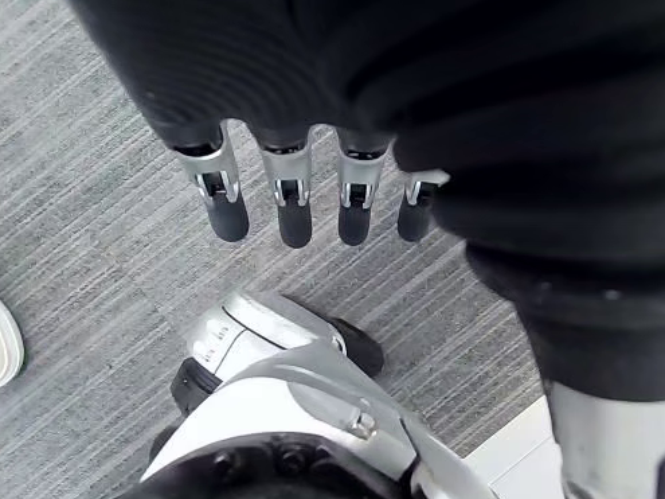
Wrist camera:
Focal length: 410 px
estimated depth of the floor at pixel x=49, y=205	53.7 centimetres
estimated depth of point x=73, y=396	54.5 centimetres
shallower of point x=237, y=382 and point x=26, y=405	point x=237, y=382
